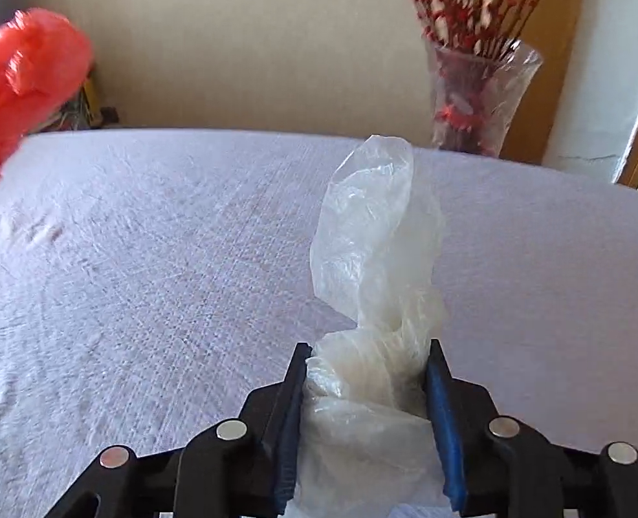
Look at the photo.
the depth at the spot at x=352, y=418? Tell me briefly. I'd estimate 9.2 centimeters.
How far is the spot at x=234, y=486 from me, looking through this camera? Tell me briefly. I'd say 6.7 centimeters.
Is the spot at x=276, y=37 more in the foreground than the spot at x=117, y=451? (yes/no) no
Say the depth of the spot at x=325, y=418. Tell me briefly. 9.4 centimeters from the camera.
